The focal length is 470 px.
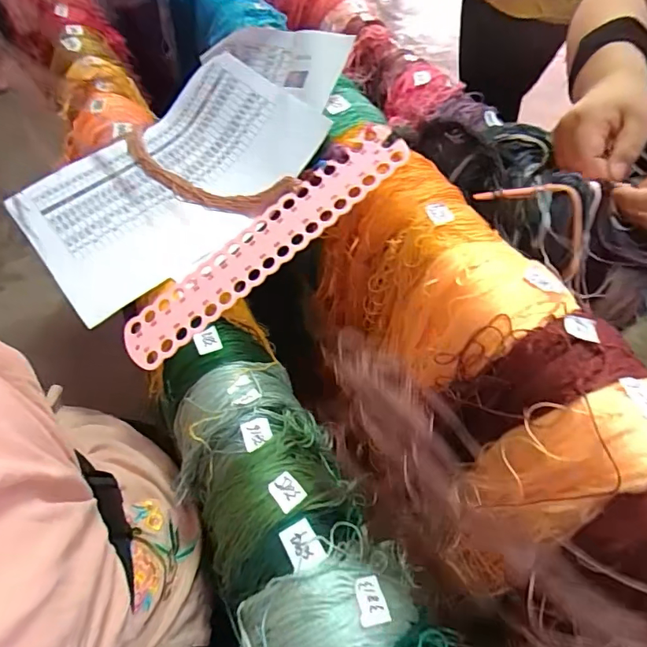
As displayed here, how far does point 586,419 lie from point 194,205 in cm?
39.1

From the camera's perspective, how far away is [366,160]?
0.410 meters

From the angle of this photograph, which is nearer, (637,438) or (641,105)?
(637,438)

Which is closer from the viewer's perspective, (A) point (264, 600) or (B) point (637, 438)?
(B) point (637, 438)

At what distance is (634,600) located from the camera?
25.5 centimetres

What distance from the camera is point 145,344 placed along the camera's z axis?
1.325 ft

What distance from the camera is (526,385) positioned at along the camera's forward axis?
0.292 m

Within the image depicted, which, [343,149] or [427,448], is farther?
[343,149]

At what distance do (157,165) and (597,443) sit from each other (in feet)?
1.575

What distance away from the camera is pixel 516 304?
1.018 ft

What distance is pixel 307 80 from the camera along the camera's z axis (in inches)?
18.46

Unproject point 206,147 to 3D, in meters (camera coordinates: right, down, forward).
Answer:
(-0.127, -0.191, 0.510)

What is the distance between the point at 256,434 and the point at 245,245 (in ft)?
0.550

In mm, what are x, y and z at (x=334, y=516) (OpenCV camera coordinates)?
(8, 133, 322)

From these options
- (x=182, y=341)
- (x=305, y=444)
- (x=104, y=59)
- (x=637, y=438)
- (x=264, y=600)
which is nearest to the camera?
(x=637, y=438)

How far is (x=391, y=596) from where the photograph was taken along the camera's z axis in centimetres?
28.6

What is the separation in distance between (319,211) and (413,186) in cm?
8.2

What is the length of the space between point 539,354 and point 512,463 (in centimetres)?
7.3

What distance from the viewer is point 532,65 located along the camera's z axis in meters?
1.396

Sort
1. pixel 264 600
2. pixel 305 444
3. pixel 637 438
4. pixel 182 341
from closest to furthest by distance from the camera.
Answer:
pixel 637 438
pixel 264 600
pixel 305 444
pixel 182 341

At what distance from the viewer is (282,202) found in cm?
42.0

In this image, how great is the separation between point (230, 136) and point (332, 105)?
12.0cm

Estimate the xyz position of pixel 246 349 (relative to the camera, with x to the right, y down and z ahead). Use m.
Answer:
(-0.064, 0.022, 0.390)
